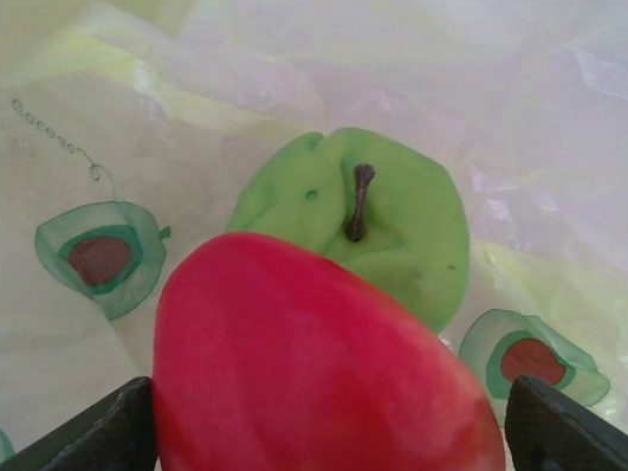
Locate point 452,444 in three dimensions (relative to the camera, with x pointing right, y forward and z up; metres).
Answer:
(0.022, 0.073, -0.034)

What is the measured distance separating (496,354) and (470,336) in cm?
1.1

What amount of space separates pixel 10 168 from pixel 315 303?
0.138 m

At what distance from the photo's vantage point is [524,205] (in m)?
0.195

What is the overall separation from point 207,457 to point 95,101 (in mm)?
144

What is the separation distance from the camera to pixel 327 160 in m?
0.123

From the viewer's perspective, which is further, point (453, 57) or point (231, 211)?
point (453, 57)

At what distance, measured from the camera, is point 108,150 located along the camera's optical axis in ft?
0.552

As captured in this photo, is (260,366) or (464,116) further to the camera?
(464,116)

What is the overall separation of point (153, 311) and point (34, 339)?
0.037 meters

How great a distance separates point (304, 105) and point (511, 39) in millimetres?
109

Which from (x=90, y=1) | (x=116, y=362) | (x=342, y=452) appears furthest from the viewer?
(x=90, y=1)

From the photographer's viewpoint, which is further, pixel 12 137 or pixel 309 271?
pixel 12 137

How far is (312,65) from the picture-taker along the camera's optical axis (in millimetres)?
192

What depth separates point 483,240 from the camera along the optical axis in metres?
0.181

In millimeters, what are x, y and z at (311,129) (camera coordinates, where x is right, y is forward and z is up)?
(-1, 184, 42)

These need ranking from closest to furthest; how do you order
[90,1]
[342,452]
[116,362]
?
1. [342,452]
2. [116,362]
3. [90,1]

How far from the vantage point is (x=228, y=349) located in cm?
7.8

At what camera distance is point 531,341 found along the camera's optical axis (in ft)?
0.554

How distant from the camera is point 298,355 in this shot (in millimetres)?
74

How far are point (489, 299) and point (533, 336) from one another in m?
0.021

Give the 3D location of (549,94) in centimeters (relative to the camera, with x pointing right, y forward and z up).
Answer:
(11.0, 21.1, 6.6)

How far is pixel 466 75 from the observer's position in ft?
0.674
